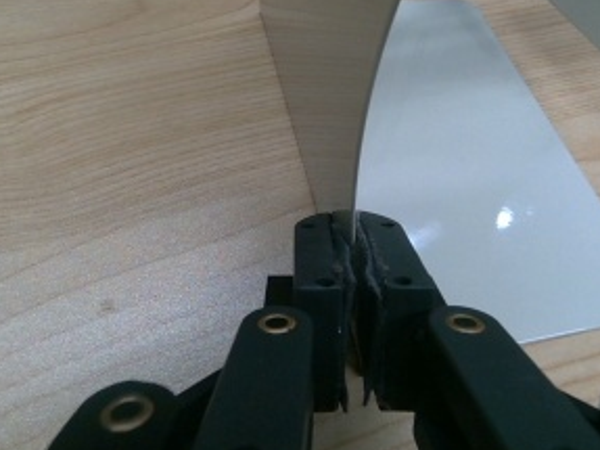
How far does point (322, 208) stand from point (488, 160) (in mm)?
62

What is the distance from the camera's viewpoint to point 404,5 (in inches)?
7.08

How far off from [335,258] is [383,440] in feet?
0.140

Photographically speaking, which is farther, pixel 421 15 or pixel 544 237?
pixel 421 15

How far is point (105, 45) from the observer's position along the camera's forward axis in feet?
0.500

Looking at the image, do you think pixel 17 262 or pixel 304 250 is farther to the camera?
pixel 17 262

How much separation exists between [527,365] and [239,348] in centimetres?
3.9

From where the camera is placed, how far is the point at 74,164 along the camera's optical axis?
126mm

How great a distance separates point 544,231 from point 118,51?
0.477ft

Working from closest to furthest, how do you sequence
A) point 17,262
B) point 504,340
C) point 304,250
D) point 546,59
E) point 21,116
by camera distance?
point 504,340
point 304,250
point 17,262
point 21,116
point 546,59

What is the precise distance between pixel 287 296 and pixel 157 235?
4.9cm

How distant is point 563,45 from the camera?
178 millimetres

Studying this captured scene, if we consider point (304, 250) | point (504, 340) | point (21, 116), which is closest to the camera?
point (504, 340)

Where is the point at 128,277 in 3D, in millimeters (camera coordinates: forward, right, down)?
(110, -42, 13)

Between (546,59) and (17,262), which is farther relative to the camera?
(546,59)

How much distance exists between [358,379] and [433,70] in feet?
0.388

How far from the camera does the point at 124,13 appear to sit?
16.2 cm

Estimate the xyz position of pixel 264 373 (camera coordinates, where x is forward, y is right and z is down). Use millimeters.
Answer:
(59, -5, 19)

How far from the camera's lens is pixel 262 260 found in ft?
0.380

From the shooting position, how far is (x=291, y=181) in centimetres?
13.0

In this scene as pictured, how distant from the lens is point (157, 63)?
0.492 ft

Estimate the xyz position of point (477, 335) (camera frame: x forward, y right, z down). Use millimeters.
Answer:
(66, 26, 16)

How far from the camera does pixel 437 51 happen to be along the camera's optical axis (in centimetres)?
16.7
